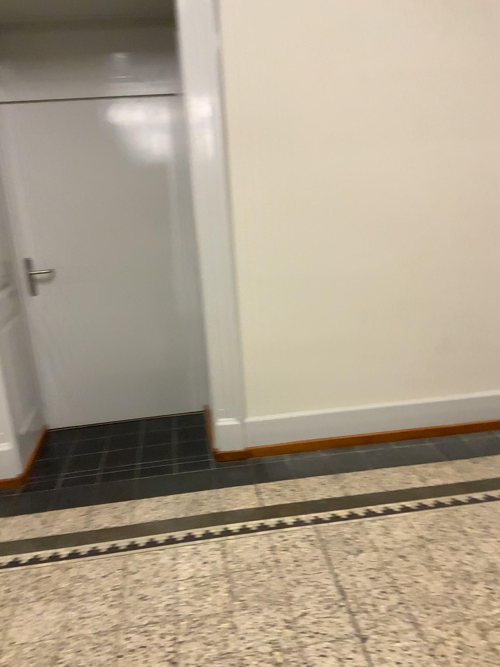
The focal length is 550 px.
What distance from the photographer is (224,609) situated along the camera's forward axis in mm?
1988

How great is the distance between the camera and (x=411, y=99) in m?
2.72

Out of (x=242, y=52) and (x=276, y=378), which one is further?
(x=276, y=378)

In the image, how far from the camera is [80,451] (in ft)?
10.6

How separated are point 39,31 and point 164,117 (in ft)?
2.53

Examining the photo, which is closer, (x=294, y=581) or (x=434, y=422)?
(x=294, y=581)

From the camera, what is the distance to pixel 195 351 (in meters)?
3.25

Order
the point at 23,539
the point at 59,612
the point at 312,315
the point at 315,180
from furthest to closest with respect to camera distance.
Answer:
1. the point at 312,315
2. the point at 315,180
3. the point at 23,539
4. the point at 59,612

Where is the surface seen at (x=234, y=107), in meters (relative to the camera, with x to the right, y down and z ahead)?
(-0.07, -1.04, 2.62)

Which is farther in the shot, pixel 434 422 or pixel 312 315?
pixel 434 422

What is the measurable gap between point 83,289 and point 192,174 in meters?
1.18

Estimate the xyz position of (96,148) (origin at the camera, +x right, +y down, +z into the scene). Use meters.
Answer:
(-0.88, -1.02, 3.18)

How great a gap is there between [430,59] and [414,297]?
118 cm

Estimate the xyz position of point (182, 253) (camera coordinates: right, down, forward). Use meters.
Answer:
(-0.40, -0.44, 3.30)

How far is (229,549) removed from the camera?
2303 millimetres

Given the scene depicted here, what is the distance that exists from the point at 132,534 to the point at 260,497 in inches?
24.2

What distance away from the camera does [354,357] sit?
9.98ft

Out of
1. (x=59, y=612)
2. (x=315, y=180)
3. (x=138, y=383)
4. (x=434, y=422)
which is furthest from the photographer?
(x=138, y=383)

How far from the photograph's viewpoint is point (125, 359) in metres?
3.54

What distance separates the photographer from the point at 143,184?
3270 millimetres

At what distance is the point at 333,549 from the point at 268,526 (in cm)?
32

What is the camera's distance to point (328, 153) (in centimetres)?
273

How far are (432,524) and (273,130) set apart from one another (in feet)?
6.39
